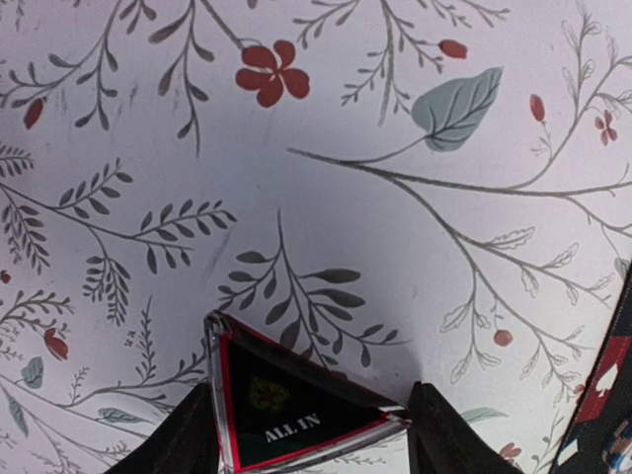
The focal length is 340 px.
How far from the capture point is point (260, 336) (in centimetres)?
9.1

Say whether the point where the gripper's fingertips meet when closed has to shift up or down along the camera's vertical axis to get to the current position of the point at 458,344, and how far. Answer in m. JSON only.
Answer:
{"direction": "up", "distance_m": 0.018}

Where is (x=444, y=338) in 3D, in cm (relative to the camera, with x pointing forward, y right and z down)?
(9.1, 3.9, 3.1)

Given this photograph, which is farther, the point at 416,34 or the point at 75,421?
the point at 75,421

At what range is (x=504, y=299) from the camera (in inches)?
3.53

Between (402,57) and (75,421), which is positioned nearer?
(402,57)

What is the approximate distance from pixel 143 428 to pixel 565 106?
0.588 feet

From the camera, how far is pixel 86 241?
0.086m

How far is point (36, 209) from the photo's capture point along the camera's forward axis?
8.4 centimetres

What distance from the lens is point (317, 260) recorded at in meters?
0.087

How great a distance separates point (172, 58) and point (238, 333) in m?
0.077

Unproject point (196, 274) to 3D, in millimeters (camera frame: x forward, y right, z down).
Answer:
(87, -32, 11)

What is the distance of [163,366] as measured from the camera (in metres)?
0.093

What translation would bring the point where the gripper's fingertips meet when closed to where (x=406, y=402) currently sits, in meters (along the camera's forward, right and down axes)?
(0.002, 0.030, 0.003)

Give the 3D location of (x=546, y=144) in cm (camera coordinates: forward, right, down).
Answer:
(8.1, 6.9, -2.6)

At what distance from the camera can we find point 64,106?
7.8 cm

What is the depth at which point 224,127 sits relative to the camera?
81 millimetres

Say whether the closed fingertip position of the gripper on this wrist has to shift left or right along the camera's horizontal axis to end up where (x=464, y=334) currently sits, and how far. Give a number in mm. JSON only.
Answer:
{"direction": "right", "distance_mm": 45}

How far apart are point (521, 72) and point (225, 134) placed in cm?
8.6

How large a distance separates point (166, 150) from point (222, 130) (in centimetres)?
1.6

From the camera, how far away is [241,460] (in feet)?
0.284

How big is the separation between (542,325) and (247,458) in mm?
104

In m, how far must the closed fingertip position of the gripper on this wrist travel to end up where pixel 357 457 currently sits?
0.032

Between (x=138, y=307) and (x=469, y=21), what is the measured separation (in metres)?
0.127
